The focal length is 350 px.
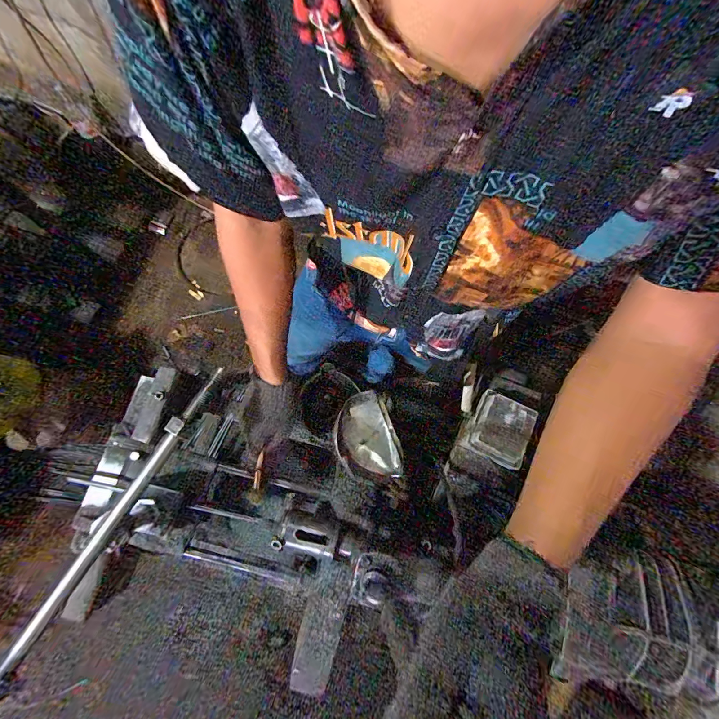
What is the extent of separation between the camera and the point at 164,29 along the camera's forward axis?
0.671ft

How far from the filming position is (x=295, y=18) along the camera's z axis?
0.175 m

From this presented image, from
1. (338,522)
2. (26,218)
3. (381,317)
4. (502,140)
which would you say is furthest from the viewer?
(26,218)

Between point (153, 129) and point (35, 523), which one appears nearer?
point (153, 129)

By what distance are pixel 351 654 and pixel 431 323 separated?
0.508 meters

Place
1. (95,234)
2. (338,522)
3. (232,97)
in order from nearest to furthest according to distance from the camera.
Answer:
(232,97)
(338,522)
(95,234)

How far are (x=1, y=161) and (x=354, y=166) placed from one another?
1.936 metres

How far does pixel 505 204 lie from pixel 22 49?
6.418ft

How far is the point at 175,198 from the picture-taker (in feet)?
4.764

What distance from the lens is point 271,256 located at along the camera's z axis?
1.313ft

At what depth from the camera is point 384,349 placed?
662mm

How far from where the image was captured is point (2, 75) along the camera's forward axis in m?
1.216

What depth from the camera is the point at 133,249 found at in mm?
1425

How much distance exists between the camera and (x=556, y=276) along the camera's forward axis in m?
0.290

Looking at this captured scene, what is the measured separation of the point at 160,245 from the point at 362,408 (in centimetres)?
132.1

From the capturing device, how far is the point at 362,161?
9.60 inches

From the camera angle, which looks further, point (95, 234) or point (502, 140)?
point (95, 234)

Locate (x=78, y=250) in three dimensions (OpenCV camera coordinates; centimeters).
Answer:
(-105.9, -41.1, 132.0)

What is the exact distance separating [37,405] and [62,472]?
16.33 inches

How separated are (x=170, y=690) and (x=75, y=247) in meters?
1.444

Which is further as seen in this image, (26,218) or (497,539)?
(26,218)

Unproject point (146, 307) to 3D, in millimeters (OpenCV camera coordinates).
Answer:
(-864, -213, 1421)

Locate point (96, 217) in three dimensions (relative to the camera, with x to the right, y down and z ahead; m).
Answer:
(-1.013, -0.547, 1.349)
